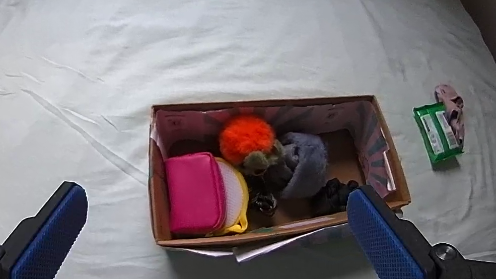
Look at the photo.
If the green wipes packet @ (443, 145) were pushed directly away from the pink pouch, would it move to the left or right in the image?
A: right
B: left
A
To tow the green wipes packet @ (443, 145) further from the centre of the photo, which side of it should the rope be tied to, left or right?
A: left
B: right
B
Which half of the photo could be discarded by mistake without losing the part of the cardboard box @ (350, 124), left or right?
A: right
B: left
B
After mirroring the image left-to-right, which would appear higher, the pink pouch or the orange pom-pom?
A: the orange pom-pom
B: the pink pouch
A
